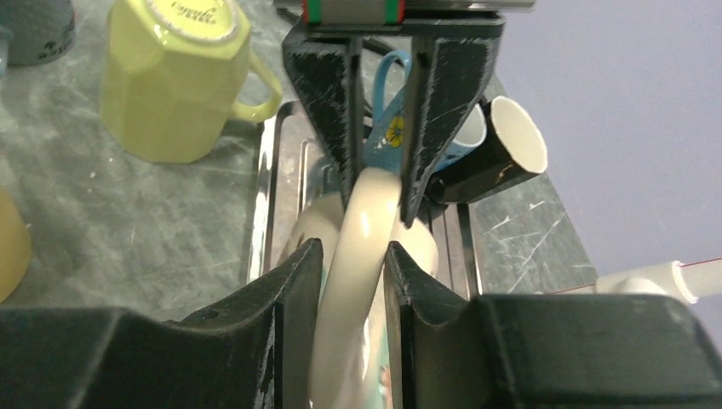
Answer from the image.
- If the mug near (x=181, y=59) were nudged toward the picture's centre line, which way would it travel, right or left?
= right
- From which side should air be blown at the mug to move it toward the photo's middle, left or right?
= left
